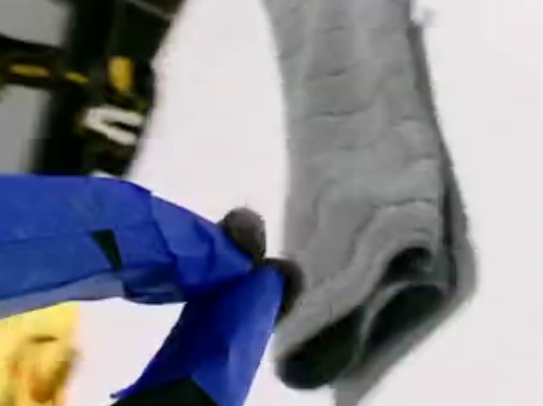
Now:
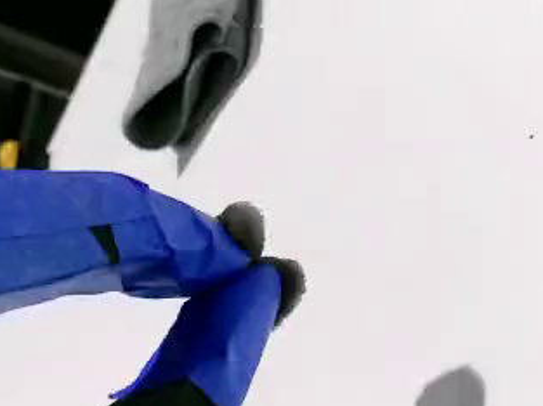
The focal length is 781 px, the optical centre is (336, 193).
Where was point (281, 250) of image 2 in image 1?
[481, 213]
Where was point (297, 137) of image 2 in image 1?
[499, 103]
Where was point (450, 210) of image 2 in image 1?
out of view
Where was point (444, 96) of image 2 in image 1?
out of view
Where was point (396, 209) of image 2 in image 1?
out of view
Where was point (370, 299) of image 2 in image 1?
out of view
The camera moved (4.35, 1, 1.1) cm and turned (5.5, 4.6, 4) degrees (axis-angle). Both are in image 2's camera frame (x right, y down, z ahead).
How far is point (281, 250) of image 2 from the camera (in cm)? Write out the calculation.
Same point in image 1: (481, 213)
Lens distortion: small
Without the rotation = (481, 213) rotated by (-5.5, -4.6, -4) degrees = (421, 280)
Shift in x = 421 - 281 = 140 px
Pixels from centre = 421 - 336 = 85 px
Depth = (focal length · move right - pixels from centre · move ahead) / shift = (781 · 4.35 - 85 · 1.1) / 140 = (3397.35 - 93.5) / 140 = 3303.85 / 140 = 23.6 cm
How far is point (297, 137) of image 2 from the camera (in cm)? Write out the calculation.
Same point in image 1: (499, 103)
Lens distortion: small
Without the rotation = (499, 103) rotated by (-5.5, -4.6, -4) degrees = (430, 170)
Shift in x = 430 - 297 = 133 px
Pixels from centre = 430 - 336 = 94 px
Depth = (focal length · move right - pixels from centre · move ahead) / shift = (781 · 4.35 - 94 · 1.1) / 133 = (3397.35 - 103.4) / 133 = 3293.95 / 133 = 24.8 cm
